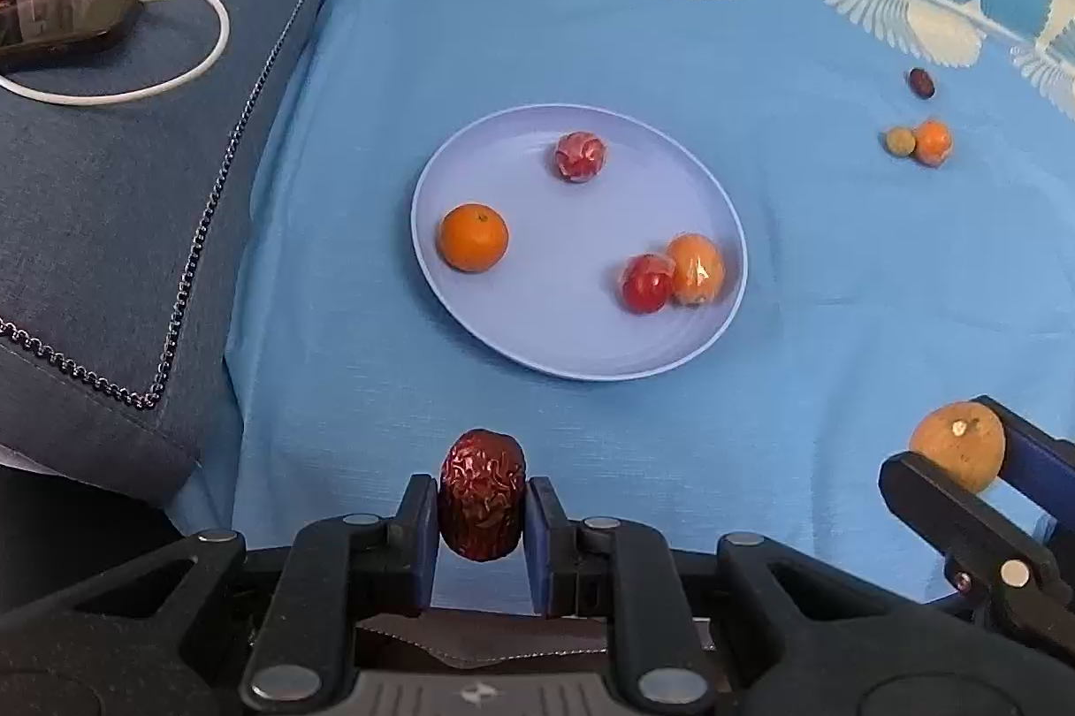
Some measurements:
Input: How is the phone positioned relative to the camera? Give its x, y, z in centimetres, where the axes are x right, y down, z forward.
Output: -23.2, -15.0, 23.1
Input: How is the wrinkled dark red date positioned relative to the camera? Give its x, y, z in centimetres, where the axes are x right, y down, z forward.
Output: 0.0, 3.4, 13.6
